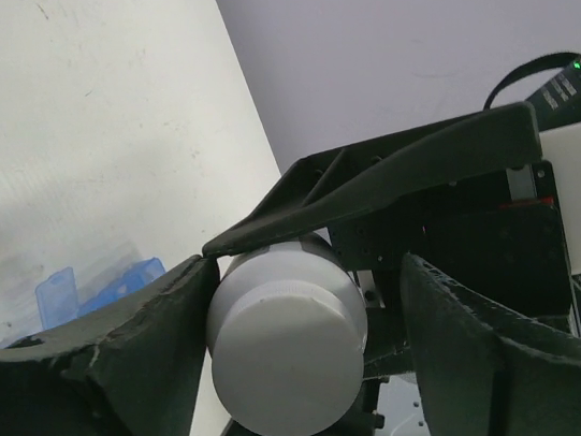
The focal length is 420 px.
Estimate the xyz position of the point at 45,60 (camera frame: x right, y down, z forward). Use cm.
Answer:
(-19.3, -12.5, 33.6)

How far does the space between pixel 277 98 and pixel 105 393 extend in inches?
24.77

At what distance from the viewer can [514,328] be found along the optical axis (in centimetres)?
8.0

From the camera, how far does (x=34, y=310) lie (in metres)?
0.293

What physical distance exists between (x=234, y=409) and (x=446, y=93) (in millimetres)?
573

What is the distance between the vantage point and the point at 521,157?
0.138m

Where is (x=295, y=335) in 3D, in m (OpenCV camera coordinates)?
(0.001, 0.029, 0.106)

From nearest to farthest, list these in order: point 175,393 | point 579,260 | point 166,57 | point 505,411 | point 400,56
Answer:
point 505,411
point 175,393
point 579,260
point 166,57
point 400,56

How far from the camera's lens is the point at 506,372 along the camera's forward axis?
0.066 metres

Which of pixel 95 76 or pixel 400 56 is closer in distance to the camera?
pixel 95 76

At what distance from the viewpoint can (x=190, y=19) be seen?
52.2cm

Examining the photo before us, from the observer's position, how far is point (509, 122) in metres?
0.138

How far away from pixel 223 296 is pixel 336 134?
56.3 centimetres

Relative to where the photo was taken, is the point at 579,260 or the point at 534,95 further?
the point at 534,95

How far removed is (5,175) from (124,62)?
17.0 centimetres

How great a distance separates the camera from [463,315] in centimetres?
8.8

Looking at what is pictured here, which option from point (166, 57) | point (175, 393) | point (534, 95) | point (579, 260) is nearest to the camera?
point (175, 393)

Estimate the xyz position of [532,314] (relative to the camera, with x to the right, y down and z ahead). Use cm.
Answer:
(9.3, 3.7, 15.8)

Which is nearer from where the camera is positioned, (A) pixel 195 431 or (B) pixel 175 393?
(B) pixel 175 393

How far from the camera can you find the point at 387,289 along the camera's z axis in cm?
20.3

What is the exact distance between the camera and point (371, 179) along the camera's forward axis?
0.147m

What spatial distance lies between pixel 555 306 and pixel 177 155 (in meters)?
0.385

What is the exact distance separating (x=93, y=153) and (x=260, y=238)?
0.908 ft
